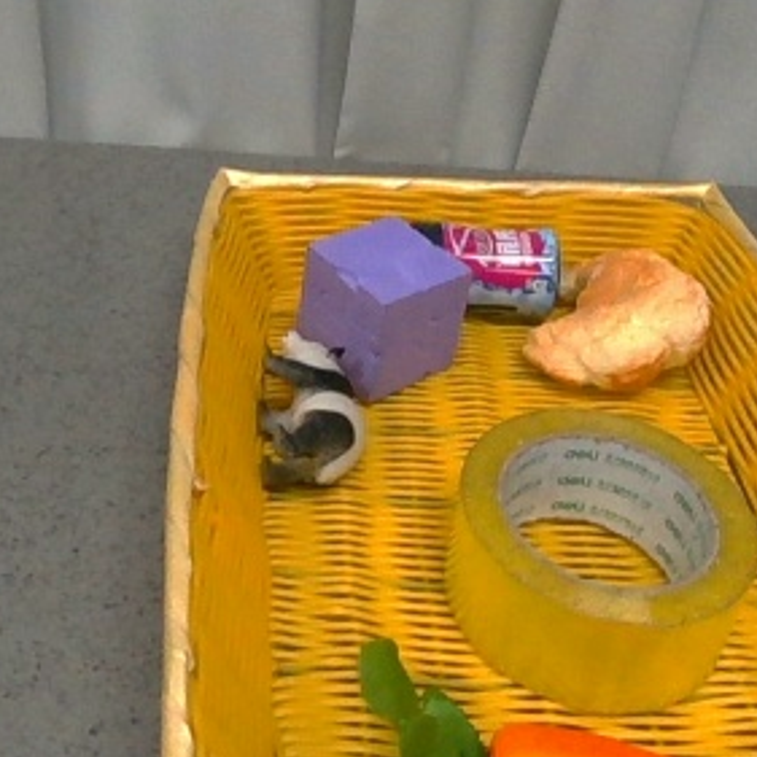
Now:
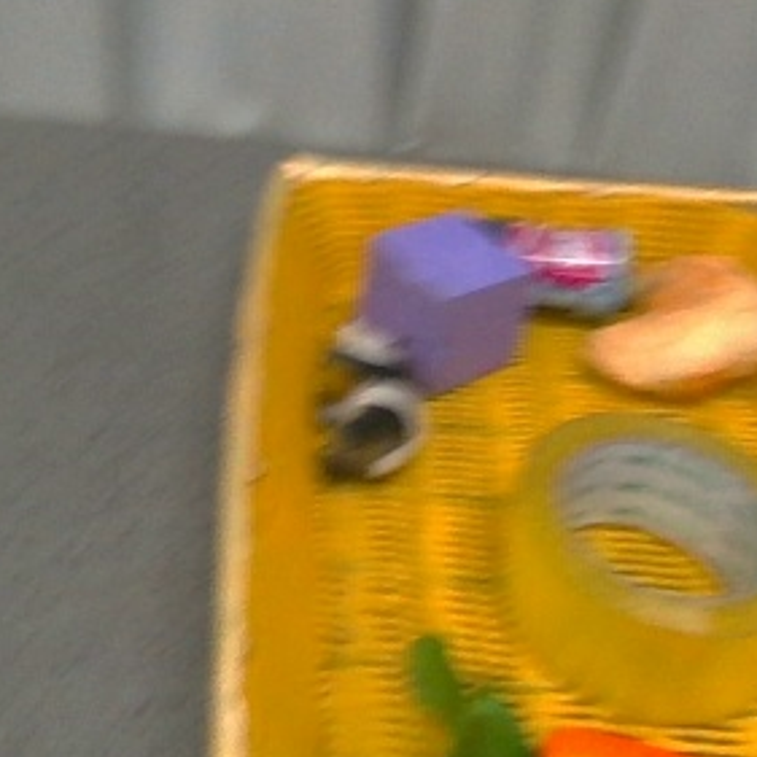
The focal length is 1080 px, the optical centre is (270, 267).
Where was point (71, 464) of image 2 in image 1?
[17, 485]
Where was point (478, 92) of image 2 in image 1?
[411, 96]
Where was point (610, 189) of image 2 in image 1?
[543, 188]
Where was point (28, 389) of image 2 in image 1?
out of view
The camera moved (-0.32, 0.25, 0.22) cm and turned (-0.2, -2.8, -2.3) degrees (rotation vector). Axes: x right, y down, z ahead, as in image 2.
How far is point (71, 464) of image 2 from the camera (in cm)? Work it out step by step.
Same point in image 1: (17, 485)
Lens distortion: small
Without the rotation = (17, 485) rotated by (0.2, 2.8, 2.3) degrees = (64, 470)
Parallax in x = 64 - 71 = -7 px, too small to triangulate
Depth by eye: about 48.7 cm
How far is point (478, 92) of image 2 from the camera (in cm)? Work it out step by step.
Same point in image 1: (411, 96)
Lens distortion: small
Without the rotation = (411, 96) rotated by (0.2, 2.8, 2.3) degrees = (472, 98)
Parallax in x = 472 - 478 = -6 px, too small to triangulate
Depth by eye: about 72.6 cm
